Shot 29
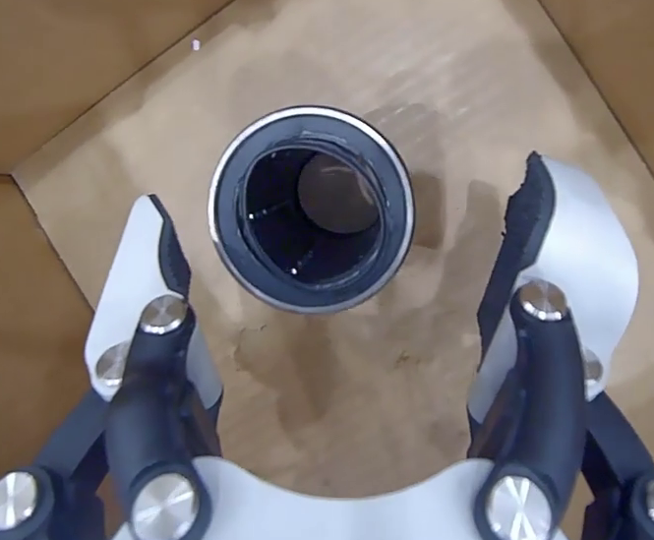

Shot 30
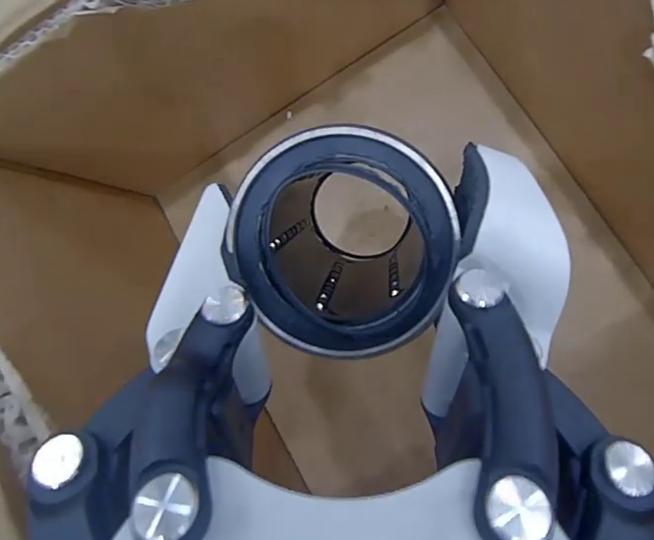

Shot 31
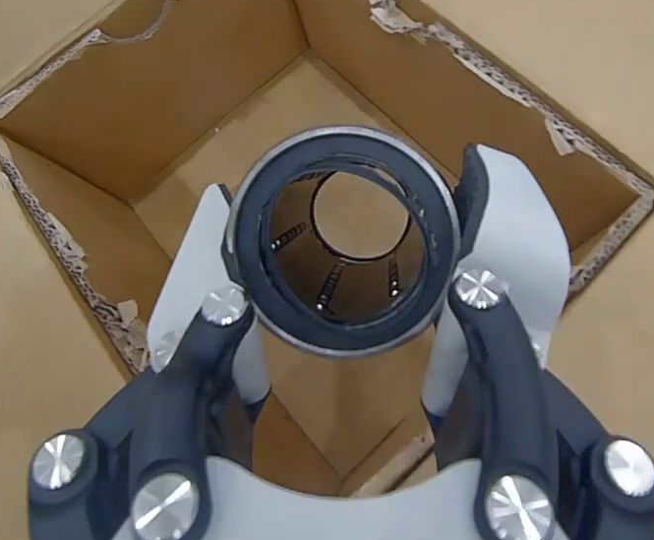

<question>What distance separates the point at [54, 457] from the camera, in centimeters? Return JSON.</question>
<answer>{"answer_cm": 7.9}</answer>
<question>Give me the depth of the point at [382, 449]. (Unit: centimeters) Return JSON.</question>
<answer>{"answer_cm": 34.1}</answer>
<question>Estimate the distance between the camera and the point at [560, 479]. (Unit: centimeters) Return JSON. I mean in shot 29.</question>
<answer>{"answer_cm": 6.6}</answer>
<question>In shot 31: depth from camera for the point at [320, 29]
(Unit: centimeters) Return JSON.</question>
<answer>{"answer_cm": 36.0}</answer>
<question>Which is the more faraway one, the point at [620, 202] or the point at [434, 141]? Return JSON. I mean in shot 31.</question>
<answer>{"answer": "point at [434, 141]"}</answer>
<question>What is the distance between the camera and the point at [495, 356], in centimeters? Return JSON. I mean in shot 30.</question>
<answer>{"answer_cm": 7.9}</answer>
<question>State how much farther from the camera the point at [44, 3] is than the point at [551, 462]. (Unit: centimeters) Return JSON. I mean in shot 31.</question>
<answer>{"answer_cm": 19.2}</answer>
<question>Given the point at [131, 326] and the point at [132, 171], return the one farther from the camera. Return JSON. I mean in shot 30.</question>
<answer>{"answer": "point at [132, 171]"}</answer>
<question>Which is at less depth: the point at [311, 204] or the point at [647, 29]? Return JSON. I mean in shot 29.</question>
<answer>{"answer": "point at [647, 29]"}</answer>
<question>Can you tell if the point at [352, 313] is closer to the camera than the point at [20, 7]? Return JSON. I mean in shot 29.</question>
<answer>{"answer": false}</answer>
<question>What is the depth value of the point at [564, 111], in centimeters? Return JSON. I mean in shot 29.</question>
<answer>{"answer_cm": 15.6}</answer>
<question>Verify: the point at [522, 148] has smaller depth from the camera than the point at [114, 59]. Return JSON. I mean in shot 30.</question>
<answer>{"answer": false}</answer>
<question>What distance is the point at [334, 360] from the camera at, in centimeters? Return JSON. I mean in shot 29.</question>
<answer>{"answer_cm": 19.2}</answer>
